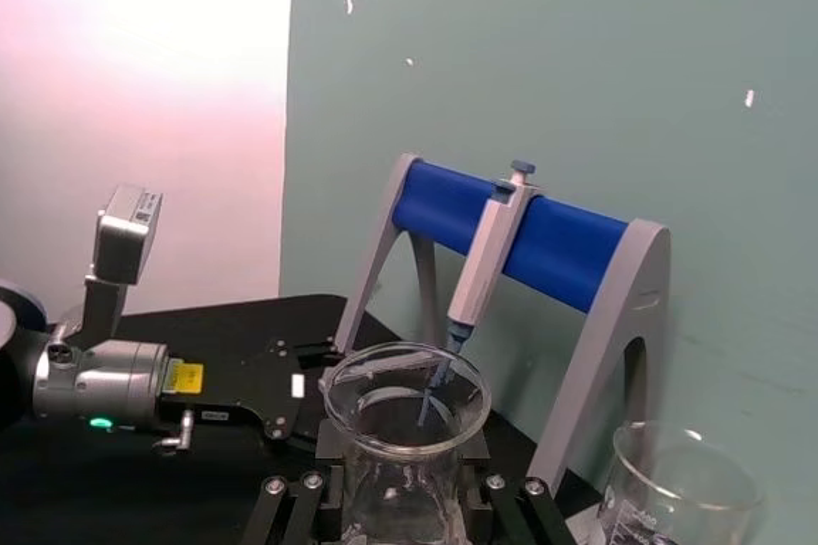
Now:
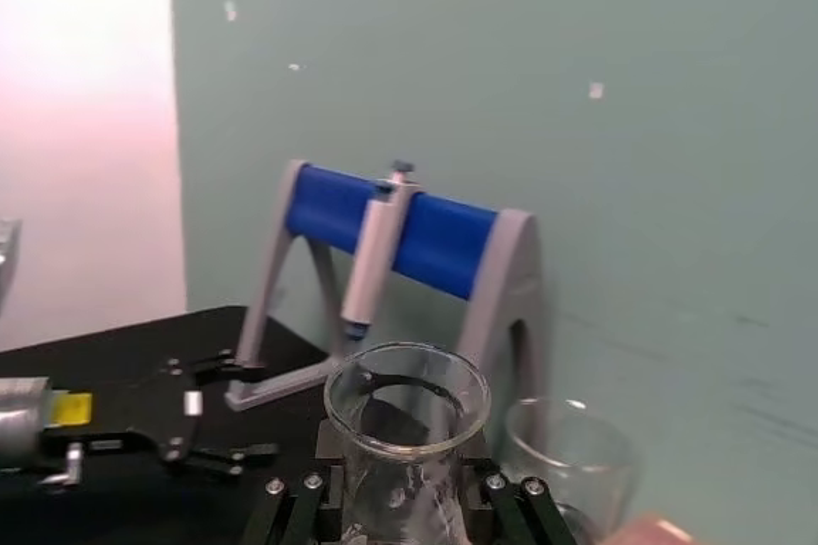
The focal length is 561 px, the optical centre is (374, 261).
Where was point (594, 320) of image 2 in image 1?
[720, 346]
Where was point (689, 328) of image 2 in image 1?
out of view
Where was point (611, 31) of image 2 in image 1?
[774, 33]
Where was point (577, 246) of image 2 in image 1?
[708, 265]
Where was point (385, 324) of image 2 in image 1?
[489, 328]
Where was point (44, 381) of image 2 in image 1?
[163, 348]
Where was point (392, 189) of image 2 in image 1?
[512, 190]
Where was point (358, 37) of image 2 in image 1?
[481, 34]
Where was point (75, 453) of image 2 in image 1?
[188, 420]
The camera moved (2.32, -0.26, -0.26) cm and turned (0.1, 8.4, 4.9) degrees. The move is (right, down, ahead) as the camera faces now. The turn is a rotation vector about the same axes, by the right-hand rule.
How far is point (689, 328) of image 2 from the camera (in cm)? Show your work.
In image 1: out of view, so can't triangulate
Depth ≈ 39.8 cm
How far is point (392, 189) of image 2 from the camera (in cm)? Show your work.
In image 1: (512, 190)
Lens distortion: small
Corrected for the turn = (512, 190) rotated by (-0.1, -8.4, -4.9) degrees = (421, 185)
Parallax in x = 421 - 392 = 29 px
Pixels from centre = 421 - 374 = 47 px
Depth = (focal length * move right - pixels from centre * move ahead) / parallax = (561 * 2.32 - 47 * (-0.26)) / 29 = (1301.52 - (-12.22)) / 29 = 1313.74 / 29 = 45.3 cm
